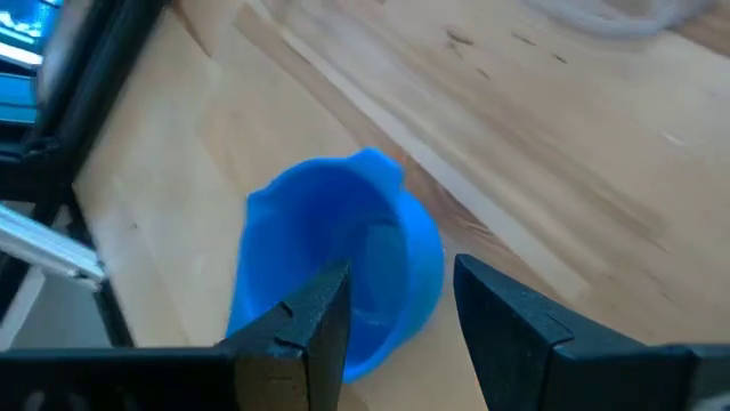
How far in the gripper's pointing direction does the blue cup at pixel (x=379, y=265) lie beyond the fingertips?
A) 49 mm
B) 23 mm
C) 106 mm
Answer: A) 49 mm
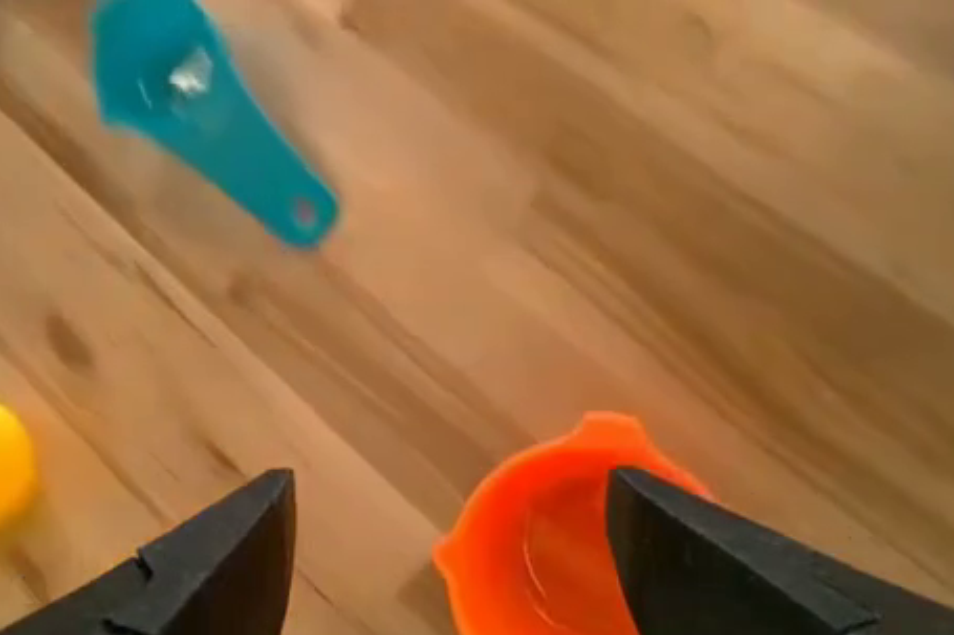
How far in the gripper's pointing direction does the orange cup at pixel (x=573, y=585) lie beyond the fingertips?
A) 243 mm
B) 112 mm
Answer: B) 112 mm
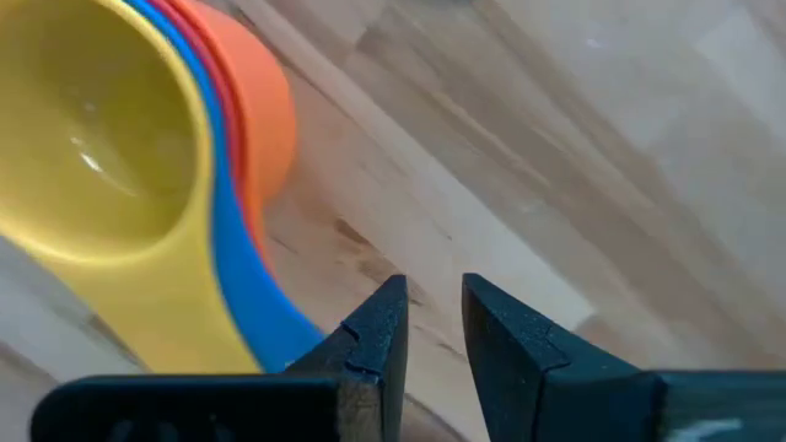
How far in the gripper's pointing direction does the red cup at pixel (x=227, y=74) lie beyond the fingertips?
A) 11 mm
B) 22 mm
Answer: A) 11 mm
